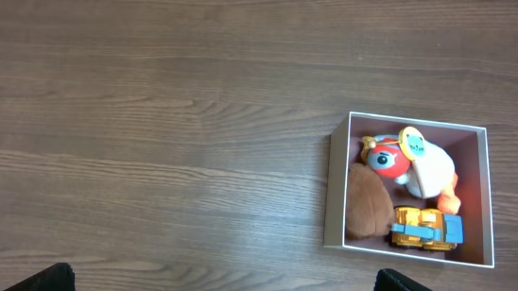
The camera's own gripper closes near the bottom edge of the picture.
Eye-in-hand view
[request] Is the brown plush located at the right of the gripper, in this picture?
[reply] Yep
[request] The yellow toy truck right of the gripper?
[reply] Yep
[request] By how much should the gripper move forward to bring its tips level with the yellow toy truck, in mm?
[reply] 258 millimetres
